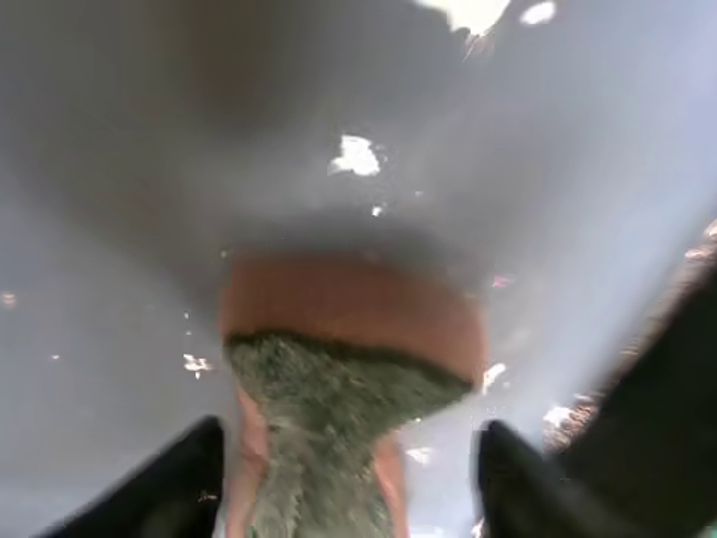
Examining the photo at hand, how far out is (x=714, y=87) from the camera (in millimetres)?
86

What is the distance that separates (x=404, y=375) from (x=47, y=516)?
128 mm

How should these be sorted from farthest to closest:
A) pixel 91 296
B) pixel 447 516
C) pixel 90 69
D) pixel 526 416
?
pixel 447 516, pixel 526 416, pixel 91 296, pixel 90 69

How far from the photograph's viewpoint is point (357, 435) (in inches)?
3.82

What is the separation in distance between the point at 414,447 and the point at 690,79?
0.341 ft

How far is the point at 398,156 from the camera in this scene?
9.0cm

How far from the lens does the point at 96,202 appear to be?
0.09 metres

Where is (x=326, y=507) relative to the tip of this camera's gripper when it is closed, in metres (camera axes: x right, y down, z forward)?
(-0.005, 0.014, 0.003)

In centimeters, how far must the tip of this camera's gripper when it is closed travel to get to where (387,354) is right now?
1.9

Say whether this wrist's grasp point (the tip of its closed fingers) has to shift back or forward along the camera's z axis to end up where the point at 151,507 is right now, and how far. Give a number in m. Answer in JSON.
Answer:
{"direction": "back", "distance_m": 0.034}

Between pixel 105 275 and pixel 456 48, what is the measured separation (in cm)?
8.1

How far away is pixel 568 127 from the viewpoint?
0.291ft

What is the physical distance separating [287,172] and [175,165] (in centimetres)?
2.0

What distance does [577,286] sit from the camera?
10.8cm

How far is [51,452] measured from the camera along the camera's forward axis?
130mm

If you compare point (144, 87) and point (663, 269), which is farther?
point (663, 269)

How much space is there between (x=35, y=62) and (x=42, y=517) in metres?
0.14

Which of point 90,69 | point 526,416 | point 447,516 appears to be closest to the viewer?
point 90,69

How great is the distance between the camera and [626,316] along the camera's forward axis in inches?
4.43

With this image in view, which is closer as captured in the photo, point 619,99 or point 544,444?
point 619,99

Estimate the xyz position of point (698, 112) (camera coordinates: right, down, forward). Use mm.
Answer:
(62, -28, 88)

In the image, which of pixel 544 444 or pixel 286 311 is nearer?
pixel 286 311

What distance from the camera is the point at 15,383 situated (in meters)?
0.12

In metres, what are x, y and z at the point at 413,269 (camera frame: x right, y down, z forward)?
(0.011, 0.000, 0.098)

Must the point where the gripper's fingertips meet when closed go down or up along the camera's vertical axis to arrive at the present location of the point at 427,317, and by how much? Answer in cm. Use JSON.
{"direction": "up", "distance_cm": 2.4}

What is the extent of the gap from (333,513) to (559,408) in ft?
0.22

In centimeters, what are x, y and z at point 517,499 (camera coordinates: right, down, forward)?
(2.4, 3.5, 7.3)
